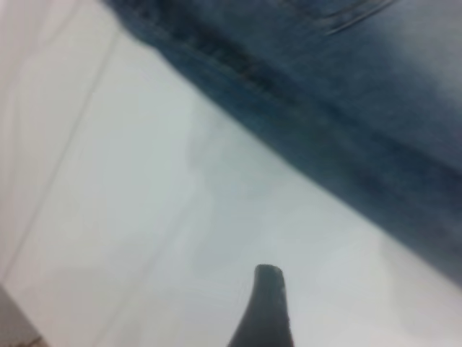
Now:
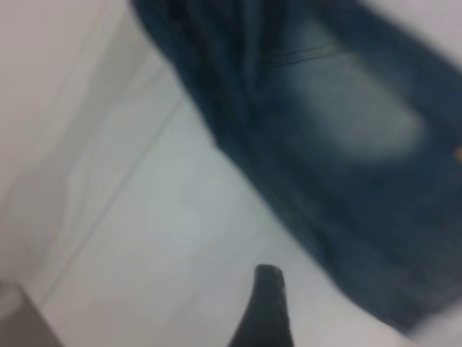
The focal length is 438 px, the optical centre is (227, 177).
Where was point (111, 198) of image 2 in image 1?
[73, 137]
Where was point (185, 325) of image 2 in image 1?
[173, 291]
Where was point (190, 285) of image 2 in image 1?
[175, 242]
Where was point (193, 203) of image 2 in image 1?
[170, 137]
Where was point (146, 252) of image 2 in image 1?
[120, 203]
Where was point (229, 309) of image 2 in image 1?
[223, 270]
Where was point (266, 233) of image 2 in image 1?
[264, 171]
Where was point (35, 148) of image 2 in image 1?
out of view
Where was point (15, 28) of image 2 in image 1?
out of view
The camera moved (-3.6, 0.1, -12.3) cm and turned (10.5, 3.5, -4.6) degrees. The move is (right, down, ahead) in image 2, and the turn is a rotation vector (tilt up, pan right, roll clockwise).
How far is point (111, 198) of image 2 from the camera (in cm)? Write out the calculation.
Match in image 1: (73, 137)
Lens distortion: small
Without the rotation = (73, 137) rotated by (-10.5, -3.5, 4.6) degrees = (43, 204)
Parallax in x = 43 - 111 = -68 px
Pixels from centre = 43 - 227 = -184 px
Depth = (focal length * move right - pixels from centre * move ahead) / parallax = (438 * (-3.6) - (-184) * (-12.3)) / (-68) = (-1576.8 - 2263.2) / (-68) = -3840 / (-68) = 56.5 cm
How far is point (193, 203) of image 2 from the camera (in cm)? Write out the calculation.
Match in image 1: (170, 137)
Lens distortion: small
Without the rotation = (170, 137) rotated by (-10.5, -3.5, 4.6) degrees = (143, 212)
Parallax in x = 143 - 193 = -50 px
Pixels from centre = 143 - 227 = -84 px
Depth = (focal length * move right - pixels from centre * move ahead) / parallax = (438 * (-3.6) - (-84) * (-12.3)) / (-50) = (-1576.8 - 1033.2) / (-50) = -2610 / (-50) = 52.2 cm
